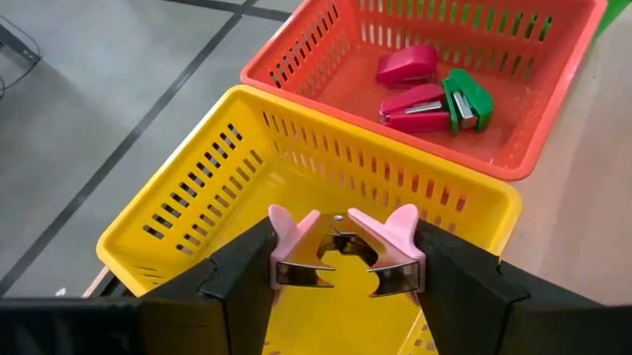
The camera is separated from the yellow basket seen at (190,199) by 7.2 in.
Along the camera's viewing axis, the point at (114,109) is 63.3 in out.
In camera coordinates, the point at (612,51) has a depth of 8.2 in.
In the depth comparison of the point at (604,274) and the point at (41,51), the closer one is the point at (604,274).
The depth of the point at (77,129) minus the depth of the point at (160,246) comes out to 56.5 in.
